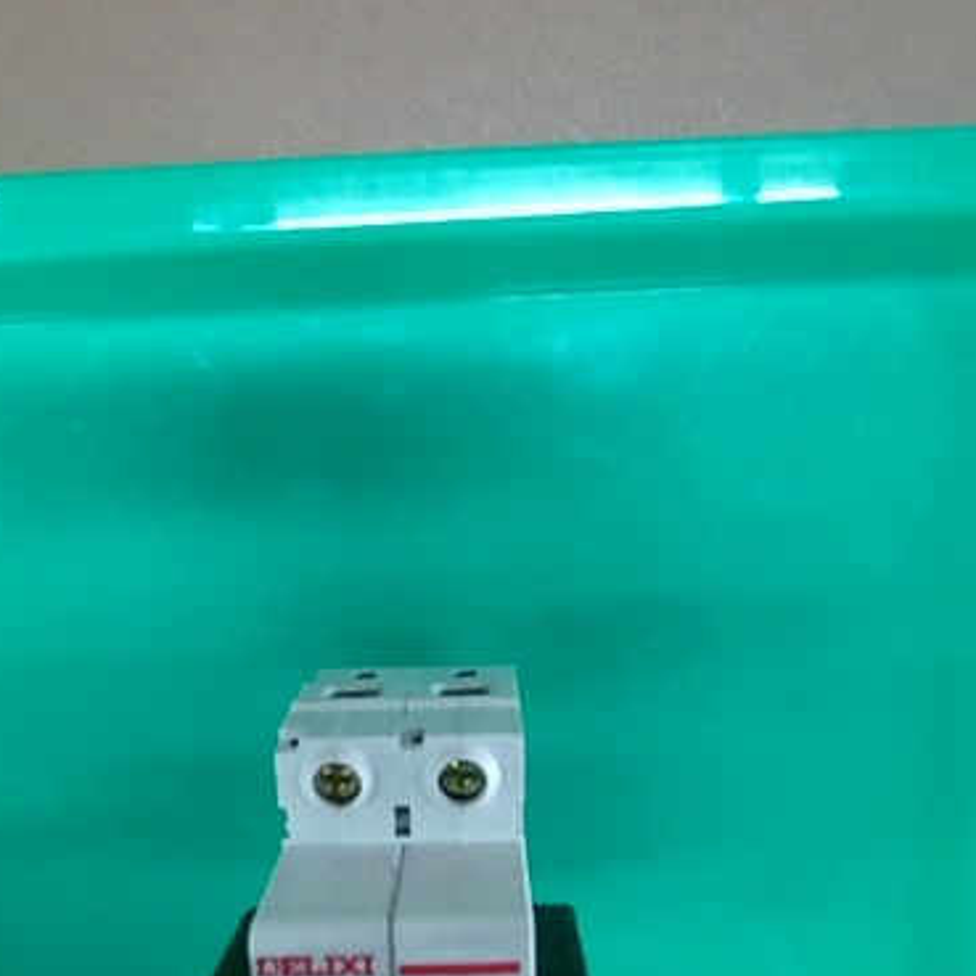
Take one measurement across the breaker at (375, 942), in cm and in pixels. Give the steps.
Actual size ≈ 3.6 cm
Endpoints: (249, 942), (532, 942)
Size in the image = 532 − 249 = 283 px
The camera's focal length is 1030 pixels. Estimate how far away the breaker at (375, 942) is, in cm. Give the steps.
Depth = focal length × actual size ÷ size in the image = 1030 × 3.6 ÷ 283 = 13.1 cm
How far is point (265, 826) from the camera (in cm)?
23.5
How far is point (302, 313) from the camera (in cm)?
20.9
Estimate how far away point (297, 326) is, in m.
0.210
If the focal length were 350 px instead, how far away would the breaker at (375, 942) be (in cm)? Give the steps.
Depth = focal length × actual size ÷ size in the image = 350 × 3.6 ÷ 283 = 4.5 cm
